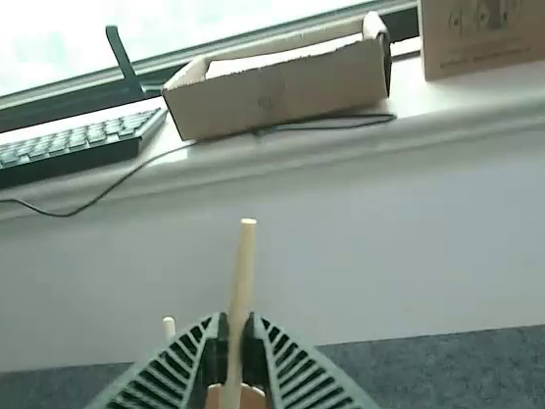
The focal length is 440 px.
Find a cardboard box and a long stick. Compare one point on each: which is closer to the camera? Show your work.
Cardboard box: pixel (344, 77), depth ~ 34.7 cm
Long stick: pixel (228, 402), depth ~ 12.8 cm
Comparison: 12.8 < 34.7
Answer: long stick
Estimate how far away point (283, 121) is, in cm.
37.5
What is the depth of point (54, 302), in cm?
53.9
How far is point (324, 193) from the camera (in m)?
0.412
